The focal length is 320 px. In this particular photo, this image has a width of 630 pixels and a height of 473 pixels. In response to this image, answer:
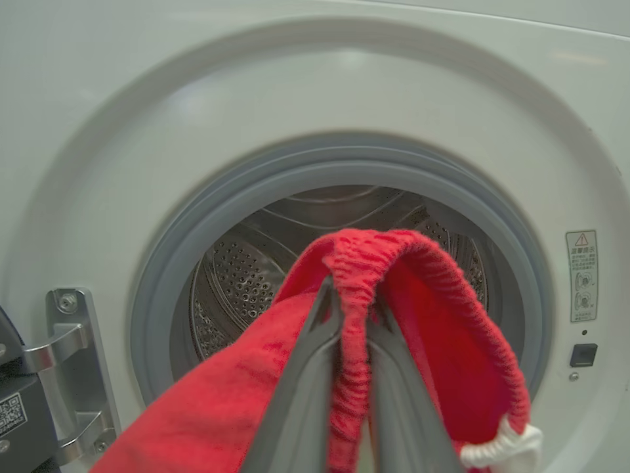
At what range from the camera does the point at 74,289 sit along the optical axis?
22.0cm

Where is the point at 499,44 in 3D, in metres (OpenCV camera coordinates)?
(0.103, -0.108, 0.164)

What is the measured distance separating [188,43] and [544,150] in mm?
221

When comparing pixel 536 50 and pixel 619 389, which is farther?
pixel 619 389

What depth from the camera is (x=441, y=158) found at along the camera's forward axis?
19.3cm

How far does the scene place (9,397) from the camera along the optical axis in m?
0.180

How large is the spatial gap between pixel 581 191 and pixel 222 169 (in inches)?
9.42

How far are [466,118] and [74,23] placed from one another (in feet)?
0.738

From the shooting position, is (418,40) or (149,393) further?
(149,393)

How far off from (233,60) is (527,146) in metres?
0.186

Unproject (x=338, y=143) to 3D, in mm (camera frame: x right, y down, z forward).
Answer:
(14, -56, 193)

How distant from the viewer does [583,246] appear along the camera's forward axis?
20.9 centimetres

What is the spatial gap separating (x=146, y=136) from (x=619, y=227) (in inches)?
12.47

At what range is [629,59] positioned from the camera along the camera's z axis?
0.162 metres

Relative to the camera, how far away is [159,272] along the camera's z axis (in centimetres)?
21.7

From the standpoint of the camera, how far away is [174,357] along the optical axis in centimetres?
24.3

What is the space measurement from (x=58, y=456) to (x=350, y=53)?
300 mm

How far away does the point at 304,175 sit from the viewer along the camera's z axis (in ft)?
0.653

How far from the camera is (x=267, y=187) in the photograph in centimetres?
20.2

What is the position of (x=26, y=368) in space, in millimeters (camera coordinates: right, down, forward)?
(-160, 73, 192)
